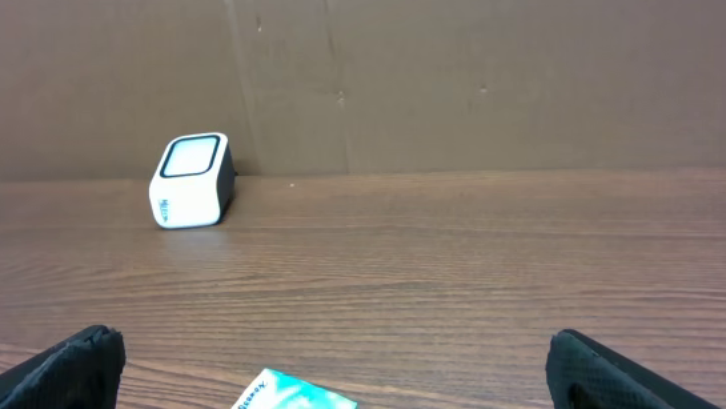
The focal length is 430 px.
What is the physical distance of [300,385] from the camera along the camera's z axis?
10.99 inches

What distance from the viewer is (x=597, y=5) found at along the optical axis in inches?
19.36

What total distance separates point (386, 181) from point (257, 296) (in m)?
0.271

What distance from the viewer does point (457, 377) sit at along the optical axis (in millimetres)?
309

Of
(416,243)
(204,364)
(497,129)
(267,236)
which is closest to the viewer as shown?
(204,364)

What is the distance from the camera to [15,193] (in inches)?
29.07

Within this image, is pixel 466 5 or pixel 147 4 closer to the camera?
pixel 466 5

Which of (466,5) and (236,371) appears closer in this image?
(236,371)

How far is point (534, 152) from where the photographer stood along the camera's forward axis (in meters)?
0.587

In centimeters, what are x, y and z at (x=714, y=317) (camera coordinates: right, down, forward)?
(26.2, 8.4, 33.5)

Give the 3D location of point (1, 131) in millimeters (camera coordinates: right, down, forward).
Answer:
(-687, -139, 778)

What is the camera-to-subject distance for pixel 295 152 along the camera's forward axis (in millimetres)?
661

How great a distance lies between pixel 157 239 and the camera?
53.5cm

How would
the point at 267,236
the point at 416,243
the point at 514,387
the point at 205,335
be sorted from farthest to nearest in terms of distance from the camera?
the point at 267,236 > the point at 416,243 > the point at 205,335 > the point at 514,387

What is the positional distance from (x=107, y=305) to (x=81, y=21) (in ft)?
1.552

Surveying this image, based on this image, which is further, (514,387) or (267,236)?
(267,236)

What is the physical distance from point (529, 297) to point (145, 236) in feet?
1.487

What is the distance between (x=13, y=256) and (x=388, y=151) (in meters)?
0.515

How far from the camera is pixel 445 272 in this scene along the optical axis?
41.7cm

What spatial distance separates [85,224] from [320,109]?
372 mm

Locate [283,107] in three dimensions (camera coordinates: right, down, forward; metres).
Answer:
(-0.119, -0.144, 0.630)

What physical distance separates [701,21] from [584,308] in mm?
365

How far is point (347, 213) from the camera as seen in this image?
0.541 m
